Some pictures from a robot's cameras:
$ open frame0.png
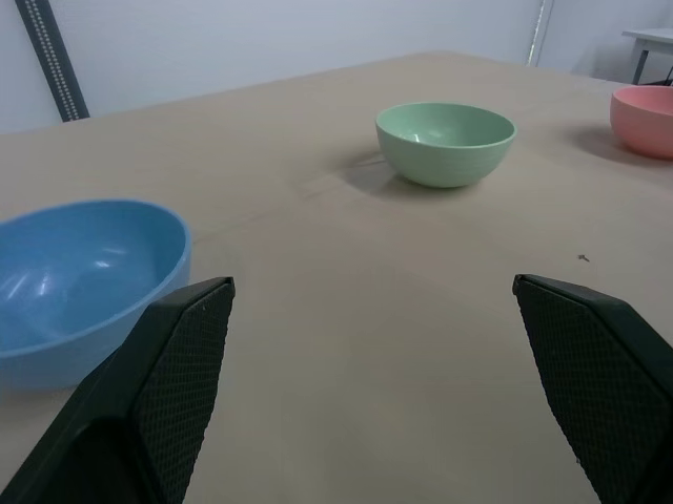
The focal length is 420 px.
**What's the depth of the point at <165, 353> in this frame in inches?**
2.5 in

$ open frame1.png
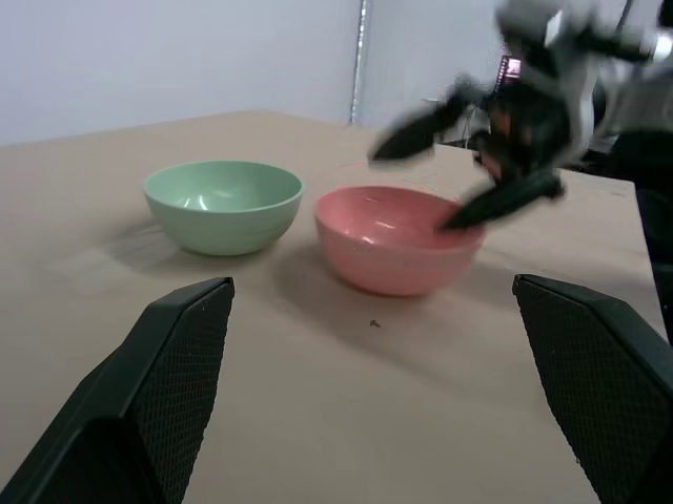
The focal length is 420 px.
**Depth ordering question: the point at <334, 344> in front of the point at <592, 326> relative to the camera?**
no

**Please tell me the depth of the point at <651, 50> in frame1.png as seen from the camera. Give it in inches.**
8.5 in

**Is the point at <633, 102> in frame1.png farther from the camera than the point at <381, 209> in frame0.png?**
no

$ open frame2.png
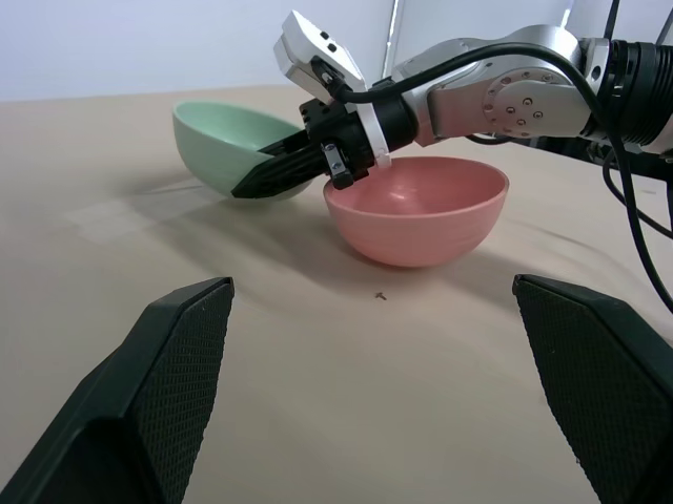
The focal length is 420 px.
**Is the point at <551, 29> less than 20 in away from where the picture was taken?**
yes

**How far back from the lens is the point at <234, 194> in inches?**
12.8 in

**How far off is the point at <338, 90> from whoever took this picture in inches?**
10.2 in

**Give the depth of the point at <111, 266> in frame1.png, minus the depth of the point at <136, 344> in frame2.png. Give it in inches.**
10.4 in

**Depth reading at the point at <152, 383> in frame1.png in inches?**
2.4 in

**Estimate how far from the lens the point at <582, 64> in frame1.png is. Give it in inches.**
9.3 in

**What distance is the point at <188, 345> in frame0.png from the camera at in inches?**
2.9 in

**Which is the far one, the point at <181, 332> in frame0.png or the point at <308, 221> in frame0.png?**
the point at <308, 221> in frame0.png

